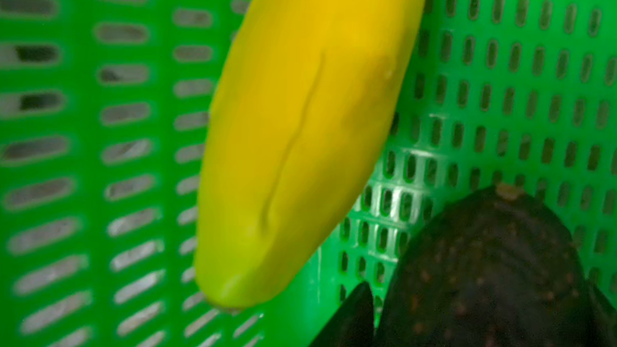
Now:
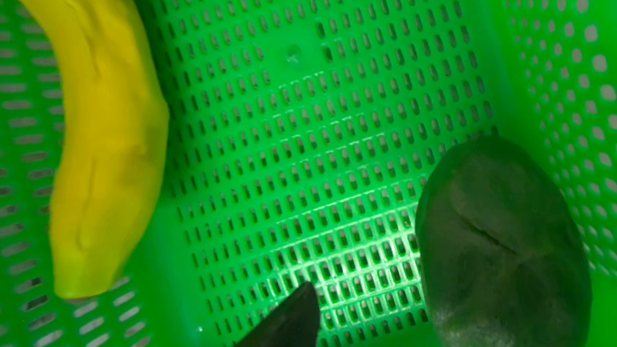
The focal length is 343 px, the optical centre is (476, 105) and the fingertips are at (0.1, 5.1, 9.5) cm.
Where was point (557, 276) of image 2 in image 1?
out of view
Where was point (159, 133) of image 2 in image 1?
[411, 40]
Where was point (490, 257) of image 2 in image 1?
out of view
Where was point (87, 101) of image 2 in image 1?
out of view
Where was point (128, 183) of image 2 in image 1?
[356, 125]
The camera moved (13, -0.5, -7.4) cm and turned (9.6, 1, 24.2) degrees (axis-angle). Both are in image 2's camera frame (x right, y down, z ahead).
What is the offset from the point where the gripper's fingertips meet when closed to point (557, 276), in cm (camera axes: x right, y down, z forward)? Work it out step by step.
In image 1: out of view, so can't triangulate
Estimated depth ≈ 10.7 cm
Right of the camera ≈ 2.5 cm
Down from the camera ≈ 5.0 cm
From the fingertips = (right, down, depth) - fingertips = (2.5, 5.0, 10.7) - (0.1, 5.1, 9.5) = (2.4, -0.1, 1.2) cm
Between the fingers? maybe
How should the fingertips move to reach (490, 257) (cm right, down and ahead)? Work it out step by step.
In image 1: out of view, so can't triangulate
Estimated depth ≈ 10.9 cm
Right of the camera ≈ 0.4 cm
Down from the camera ≈ 4.5 cm
From the fingertips = (right, down, depth) - fingertips = (0.4, 4.5, 10.9) - (0.1, 5.1, 9.5) = (0.3, -0.6, 1.4) cm
Between the fingers? maybe
